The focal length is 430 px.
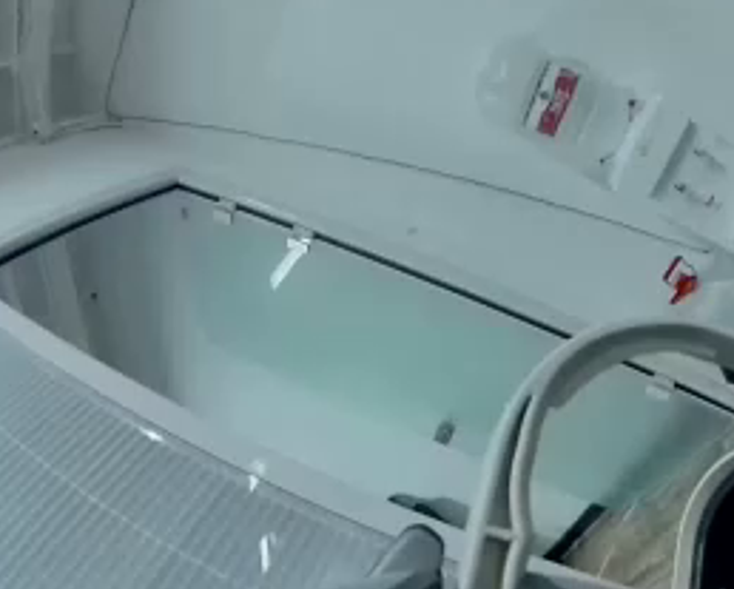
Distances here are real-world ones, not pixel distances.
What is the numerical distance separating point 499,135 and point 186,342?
1.79 m

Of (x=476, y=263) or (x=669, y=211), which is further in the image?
(x=476, y=263)

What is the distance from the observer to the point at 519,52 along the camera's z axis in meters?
1.07

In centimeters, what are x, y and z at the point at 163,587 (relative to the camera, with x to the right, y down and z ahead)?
(-31.8, 39.5, 53.9)

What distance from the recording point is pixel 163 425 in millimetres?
711

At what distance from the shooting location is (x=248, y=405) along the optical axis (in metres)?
2.35

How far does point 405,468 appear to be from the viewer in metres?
2.10

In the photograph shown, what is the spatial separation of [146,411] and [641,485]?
181.7 cm

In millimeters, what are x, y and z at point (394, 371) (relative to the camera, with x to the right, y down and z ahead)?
(102, 309, 1744)

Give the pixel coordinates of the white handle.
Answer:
(519, 462)

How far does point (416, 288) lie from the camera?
56.49 inches

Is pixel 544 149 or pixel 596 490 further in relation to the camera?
pixel 596 490

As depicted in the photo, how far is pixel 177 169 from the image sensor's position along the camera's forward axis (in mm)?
1691

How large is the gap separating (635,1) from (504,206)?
77.9 cm

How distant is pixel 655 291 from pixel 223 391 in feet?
7.12

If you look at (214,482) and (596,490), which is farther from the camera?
(596,490)

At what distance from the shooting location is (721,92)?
0.99 meters

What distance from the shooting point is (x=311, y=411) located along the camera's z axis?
2.17 meters
